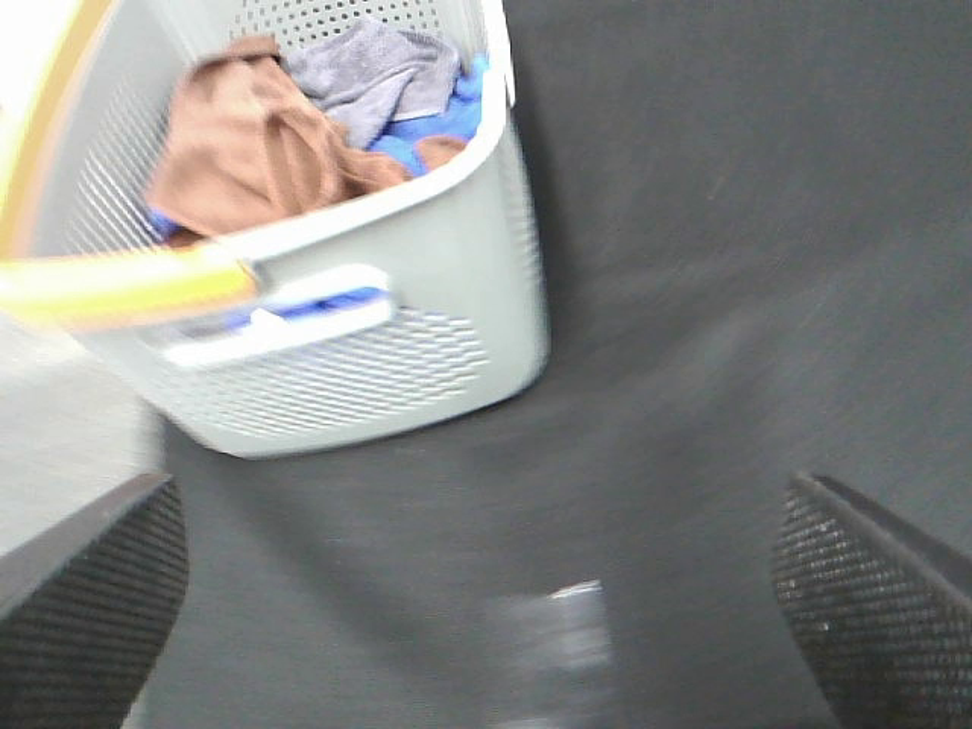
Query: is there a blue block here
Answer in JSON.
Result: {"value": false}
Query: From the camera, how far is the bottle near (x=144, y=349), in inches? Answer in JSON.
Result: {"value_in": null}
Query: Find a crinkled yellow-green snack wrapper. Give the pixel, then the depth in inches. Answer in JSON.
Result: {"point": null, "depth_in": null}
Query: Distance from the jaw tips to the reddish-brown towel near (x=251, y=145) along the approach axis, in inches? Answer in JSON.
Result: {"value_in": 15.4}
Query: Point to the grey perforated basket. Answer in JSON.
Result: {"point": [441, 304]}
